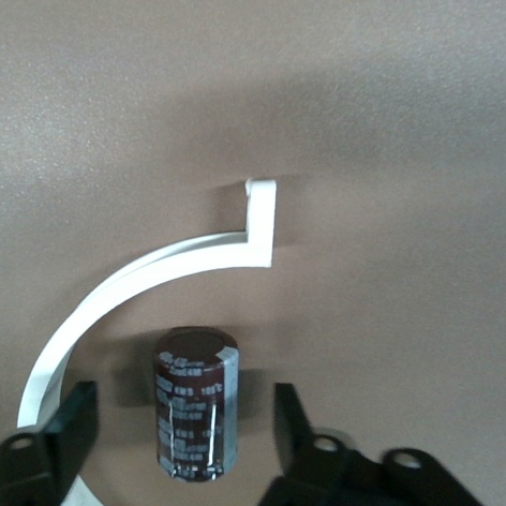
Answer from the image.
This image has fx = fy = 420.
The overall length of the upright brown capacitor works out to 5 centimetres.
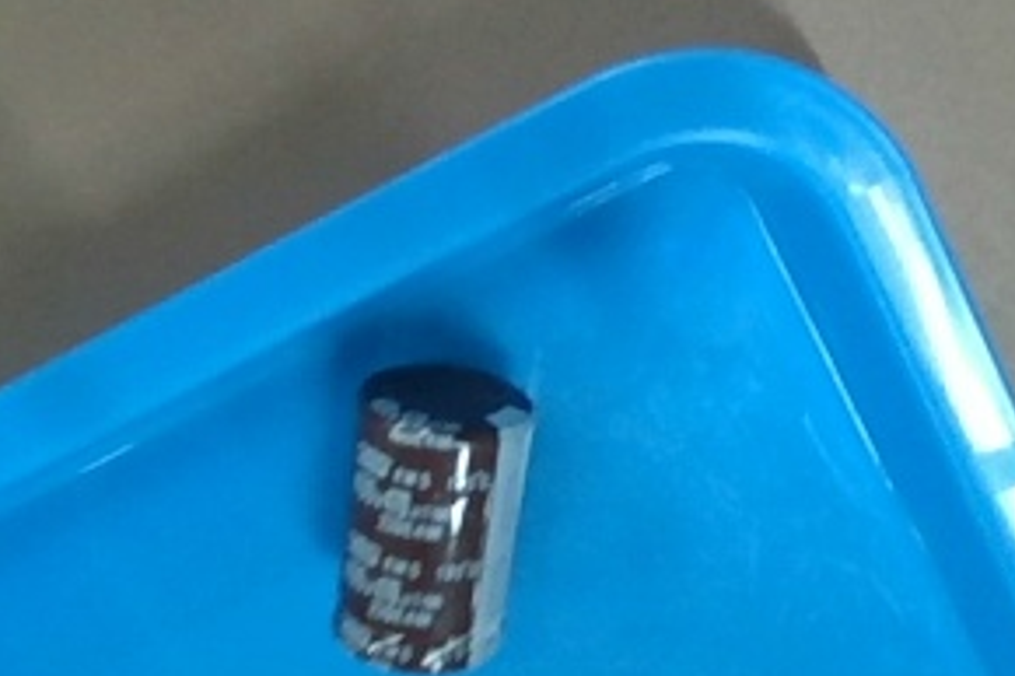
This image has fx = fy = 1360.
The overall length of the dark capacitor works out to 5 centimetres.
